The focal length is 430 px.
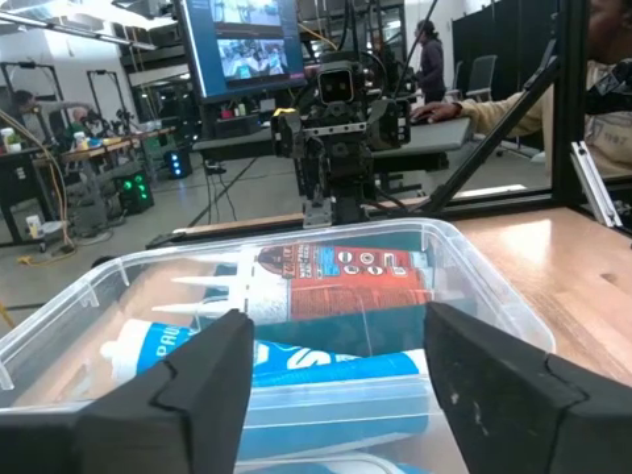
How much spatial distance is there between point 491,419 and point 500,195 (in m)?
0.76

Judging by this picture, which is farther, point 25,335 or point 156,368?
point 25,335

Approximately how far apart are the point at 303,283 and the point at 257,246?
0.150ft

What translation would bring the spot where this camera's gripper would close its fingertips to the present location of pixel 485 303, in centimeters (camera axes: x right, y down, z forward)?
(7.5, 1.1, 9.6)

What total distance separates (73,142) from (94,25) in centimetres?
182.7

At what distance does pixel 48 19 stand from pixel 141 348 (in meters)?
5.88

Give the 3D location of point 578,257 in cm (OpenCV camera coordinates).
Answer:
(32.5, 2.5, 54.1)

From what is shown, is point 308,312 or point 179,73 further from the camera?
point 179,73

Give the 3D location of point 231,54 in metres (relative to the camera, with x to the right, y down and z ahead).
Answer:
(-0.260, -0.556, 1.291)

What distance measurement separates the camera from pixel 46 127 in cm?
402.8

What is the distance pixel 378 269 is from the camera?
0.29 meters

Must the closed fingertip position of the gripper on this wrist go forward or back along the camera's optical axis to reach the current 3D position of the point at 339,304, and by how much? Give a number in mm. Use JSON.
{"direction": "forward", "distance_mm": 176}

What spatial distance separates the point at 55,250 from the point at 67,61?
2564 mm

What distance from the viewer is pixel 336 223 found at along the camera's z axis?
0.75 metres

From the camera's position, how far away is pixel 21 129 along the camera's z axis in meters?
3.69

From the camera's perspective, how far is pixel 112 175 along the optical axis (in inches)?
173.19

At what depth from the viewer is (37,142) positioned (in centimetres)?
386.8

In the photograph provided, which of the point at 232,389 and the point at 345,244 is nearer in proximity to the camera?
the point at 232,389

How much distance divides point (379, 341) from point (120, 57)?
6.19 m

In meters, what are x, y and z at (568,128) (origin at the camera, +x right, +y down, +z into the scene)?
(0.395, -0.170, 0.686)

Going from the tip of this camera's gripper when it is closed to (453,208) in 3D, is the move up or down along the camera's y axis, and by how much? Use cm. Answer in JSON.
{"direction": "up", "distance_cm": 6.8}

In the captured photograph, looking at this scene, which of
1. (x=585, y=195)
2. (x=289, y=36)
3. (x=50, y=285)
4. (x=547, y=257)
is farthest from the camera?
(x=50, y=285)

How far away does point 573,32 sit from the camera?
64.0 centimetres

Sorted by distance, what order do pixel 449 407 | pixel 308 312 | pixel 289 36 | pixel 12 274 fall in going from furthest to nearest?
pixel 12 274 → pixel 289 36 → pixel 308 312 → pixel 449 407

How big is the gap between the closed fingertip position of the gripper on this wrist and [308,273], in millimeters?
190

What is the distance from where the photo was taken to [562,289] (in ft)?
1.56

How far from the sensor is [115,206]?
14.655 feet
